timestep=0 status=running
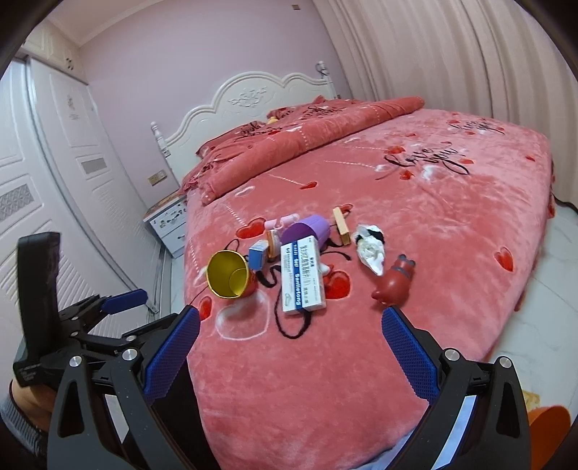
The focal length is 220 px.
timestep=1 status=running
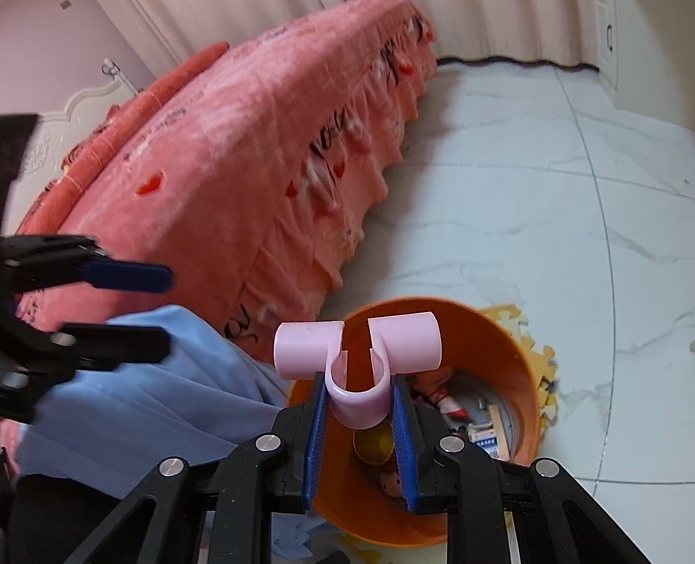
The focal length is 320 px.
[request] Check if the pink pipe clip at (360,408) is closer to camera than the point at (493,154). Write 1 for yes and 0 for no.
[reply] 1
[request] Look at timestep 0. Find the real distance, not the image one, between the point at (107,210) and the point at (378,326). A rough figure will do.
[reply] Roughly 61 inches.
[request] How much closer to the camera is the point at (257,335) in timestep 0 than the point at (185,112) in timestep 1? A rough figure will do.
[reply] 9 inches.
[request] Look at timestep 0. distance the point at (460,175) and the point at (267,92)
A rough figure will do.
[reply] Roughly 79 inches.
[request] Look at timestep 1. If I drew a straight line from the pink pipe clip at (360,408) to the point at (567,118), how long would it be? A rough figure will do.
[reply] Roughly 50 inches.
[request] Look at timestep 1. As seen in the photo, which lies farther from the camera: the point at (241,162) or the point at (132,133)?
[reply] The point at (132,133).
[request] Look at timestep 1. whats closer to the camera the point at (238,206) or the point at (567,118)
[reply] The point at (238,206).
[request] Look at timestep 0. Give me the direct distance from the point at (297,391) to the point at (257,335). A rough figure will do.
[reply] Roughly 4 inches.
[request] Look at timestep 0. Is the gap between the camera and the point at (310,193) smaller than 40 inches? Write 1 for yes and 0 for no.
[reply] 1
